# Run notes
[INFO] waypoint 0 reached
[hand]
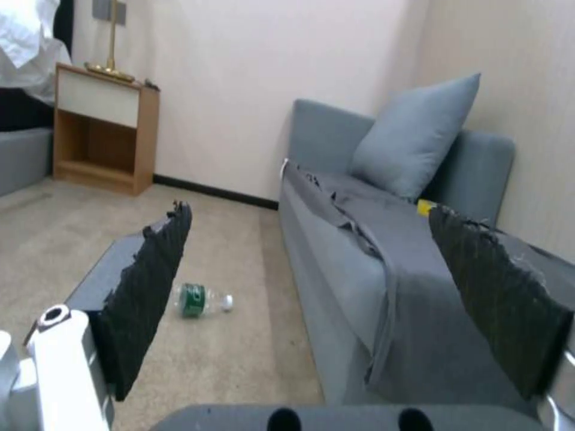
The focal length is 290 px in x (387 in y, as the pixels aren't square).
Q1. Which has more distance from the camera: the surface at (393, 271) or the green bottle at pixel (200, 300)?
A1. green bottle at pixel (200, 300)

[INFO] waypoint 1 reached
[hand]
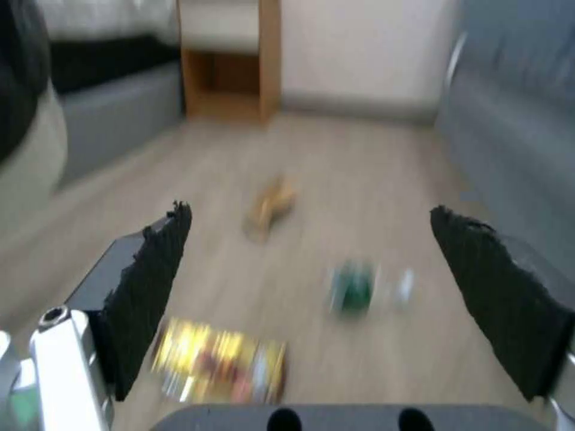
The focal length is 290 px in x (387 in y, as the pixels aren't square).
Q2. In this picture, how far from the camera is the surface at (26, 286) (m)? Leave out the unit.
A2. 0.58

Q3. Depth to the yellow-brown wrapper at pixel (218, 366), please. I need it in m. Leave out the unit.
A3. 0.45

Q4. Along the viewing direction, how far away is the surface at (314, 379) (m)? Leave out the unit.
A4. 0.45

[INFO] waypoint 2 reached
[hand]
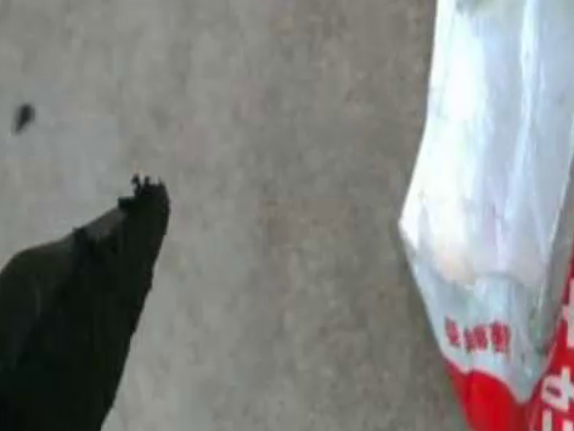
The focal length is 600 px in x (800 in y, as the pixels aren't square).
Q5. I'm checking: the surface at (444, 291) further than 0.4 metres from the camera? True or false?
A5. False

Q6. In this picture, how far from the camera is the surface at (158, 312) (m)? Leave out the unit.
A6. 0.25

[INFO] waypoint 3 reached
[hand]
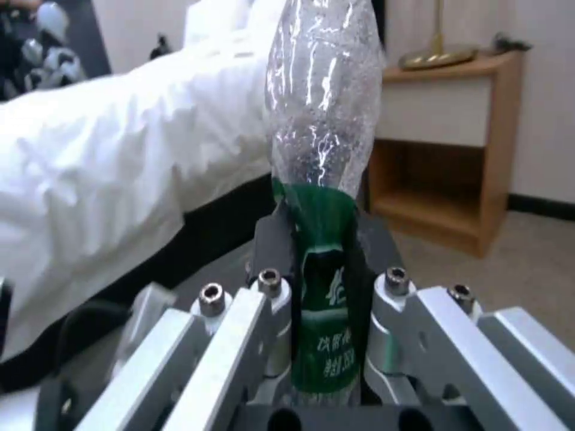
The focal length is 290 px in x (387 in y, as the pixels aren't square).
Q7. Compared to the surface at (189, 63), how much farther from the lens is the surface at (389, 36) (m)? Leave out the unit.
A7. 0.55

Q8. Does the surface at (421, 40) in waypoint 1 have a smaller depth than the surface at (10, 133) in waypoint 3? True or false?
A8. False

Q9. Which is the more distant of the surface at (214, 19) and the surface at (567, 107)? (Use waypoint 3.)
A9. surface at (214, 19)

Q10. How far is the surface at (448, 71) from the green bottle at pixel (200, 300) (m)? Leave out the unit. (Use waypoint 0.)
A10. 1.59

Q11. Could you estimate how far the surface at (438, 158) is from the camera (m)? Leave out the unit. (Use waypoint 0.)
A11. 1.20

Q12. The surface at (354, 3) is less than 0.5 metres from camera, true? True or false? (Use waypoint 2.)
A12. True

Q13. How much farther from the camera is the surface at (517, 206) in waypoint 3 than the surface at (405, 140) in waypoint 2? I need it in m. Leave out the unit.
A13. 0.86

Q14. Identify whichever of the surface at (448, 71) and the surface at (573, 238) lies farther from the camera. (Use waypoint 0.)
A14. surface at (448, 71)

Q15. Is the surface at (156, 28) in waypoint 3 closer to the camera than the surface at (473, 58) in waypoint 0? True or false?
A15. False

